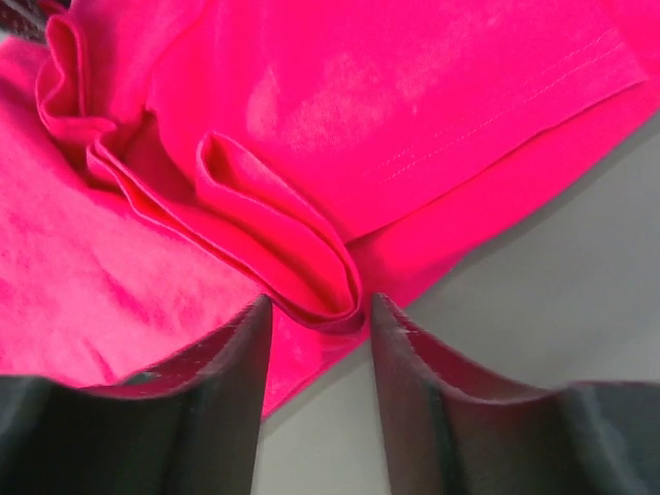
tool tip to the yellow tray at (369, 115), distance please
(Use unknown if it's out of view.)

unknown

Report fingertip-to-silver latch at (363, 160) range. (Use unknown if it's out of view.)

unknown

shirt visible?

Yes

